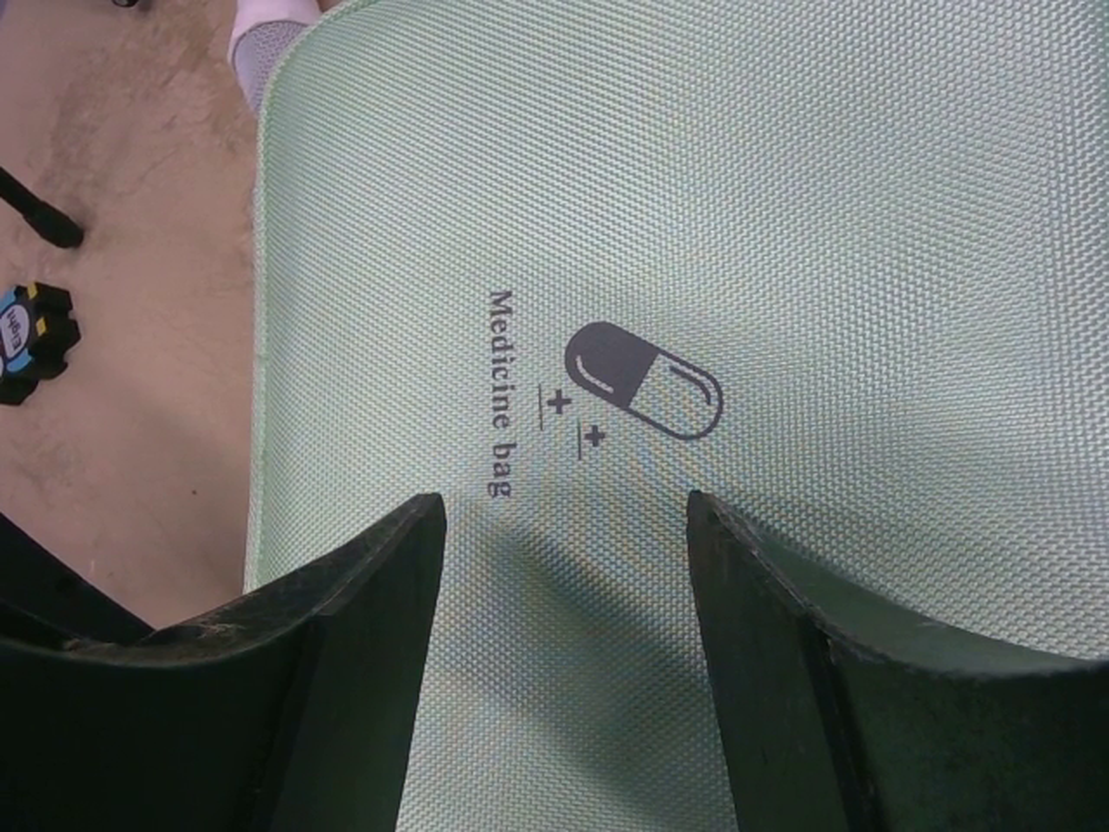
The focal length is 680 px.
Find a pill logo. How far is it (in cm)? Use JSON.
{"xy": [614, 364], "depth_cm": 15.9}
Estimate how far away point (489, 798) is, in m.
0.158
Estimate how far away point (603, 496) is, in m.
0.156
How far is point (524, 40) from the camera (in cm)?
17.7
